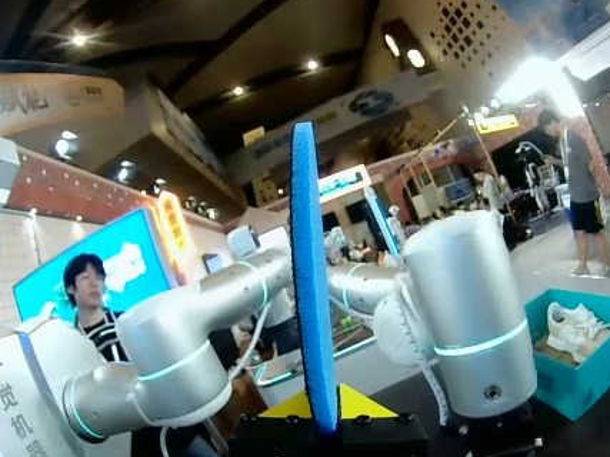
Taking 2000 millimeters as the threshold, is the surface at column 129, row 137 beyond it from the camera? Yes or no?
yes
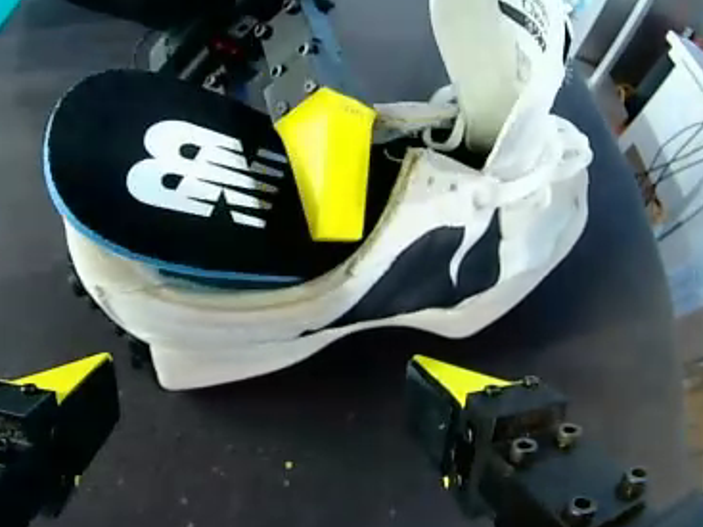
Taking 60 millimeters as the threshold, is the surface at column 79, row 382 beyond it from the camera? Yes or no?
yes
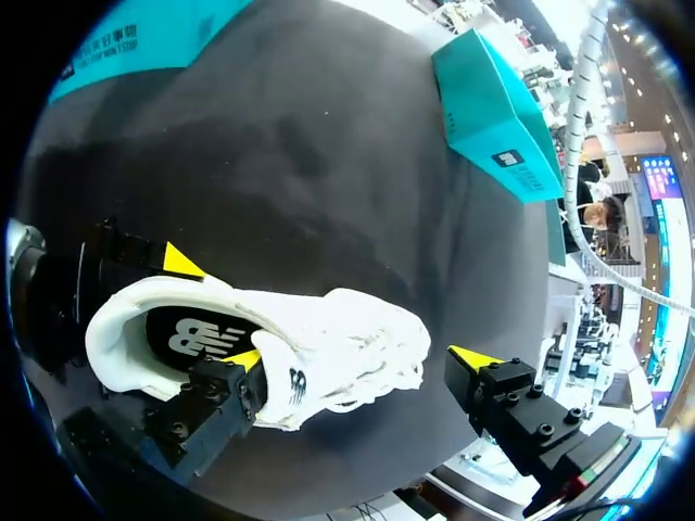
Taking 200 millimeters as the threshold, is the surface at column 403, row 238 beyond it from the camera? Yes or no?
yes
